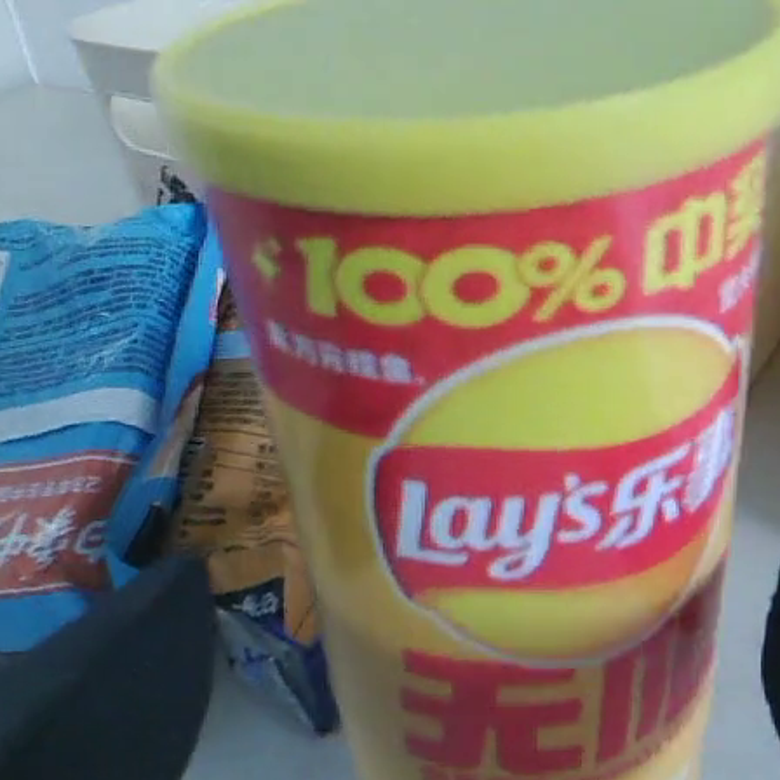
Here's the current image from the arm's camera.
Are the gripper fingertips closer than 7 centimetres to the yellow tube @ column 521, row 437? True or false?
True
